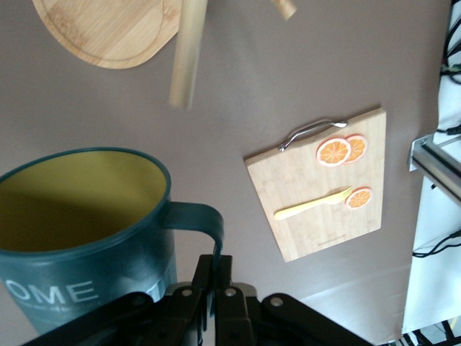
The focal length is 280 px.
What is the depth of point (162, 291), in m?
0.149
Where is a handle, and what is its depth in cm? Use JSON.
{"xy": [186, 216], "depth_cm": 13.7}
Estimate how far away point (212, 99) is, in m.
0.389
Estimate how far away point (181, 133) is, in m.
0.414
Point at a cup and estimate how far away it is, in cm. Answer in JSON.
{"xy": [88, 215], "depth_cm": 18.4}
